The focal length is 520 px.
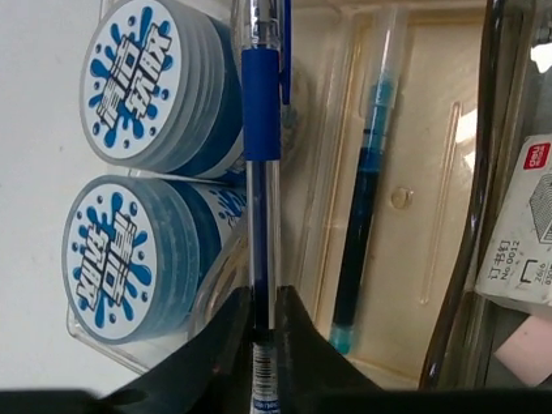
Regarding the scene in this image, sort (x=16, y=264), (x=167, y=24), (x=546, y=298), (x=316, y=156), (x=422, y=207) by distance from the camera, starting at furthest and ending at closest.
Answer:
(x=16, y=264), (x=316, y=156), (x=422, y=207), (x=167, y=24), (x=546, y=298)

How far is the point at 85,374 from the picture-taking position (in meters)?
0.315

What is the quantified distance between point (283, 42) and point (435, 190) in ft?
0.336

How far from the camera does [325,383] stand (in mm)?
79

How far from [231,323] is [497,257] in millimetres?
89

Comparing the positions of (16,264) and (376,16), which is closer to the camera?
(376,16)

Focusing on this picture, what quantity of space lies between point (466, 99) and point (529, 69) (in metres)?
0.024

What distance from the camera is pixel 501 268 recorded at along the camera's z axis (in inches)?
6.03

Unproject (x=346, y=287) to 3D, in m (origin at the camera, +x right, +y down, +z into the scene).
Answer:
(0.030, 0.035, 0.219)

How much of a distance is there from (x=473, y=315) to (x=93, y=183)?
0.496 ft

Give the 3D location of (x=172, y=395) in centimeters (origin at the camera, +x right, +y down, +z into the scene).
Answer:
(-1.5, 2.8, 7.5)

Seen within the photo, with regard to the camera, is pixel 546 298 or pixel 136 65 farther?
pixel 136 65

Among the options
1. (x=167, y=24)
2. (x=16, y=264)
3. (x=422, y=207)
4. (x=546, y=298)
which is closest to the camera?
(x=546, y=298)

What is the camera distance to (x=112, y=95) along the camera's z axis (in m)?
0.196

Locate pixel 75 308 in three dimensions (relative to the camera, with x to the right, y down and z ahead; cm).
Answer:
(-8.0, 4.1, 20.6)

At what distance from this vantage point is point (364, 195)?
8.49 inches

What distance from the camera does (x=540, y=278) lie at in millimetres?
139

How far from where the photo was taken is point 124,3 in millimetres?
194

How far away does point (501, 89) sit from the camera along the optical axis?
0.148 metres

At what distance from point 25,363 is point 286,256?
231mm

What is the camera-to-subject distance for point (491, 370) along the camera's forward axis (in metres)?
0.184

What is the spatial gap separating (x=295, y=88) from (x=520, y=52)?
8.6 centimetres
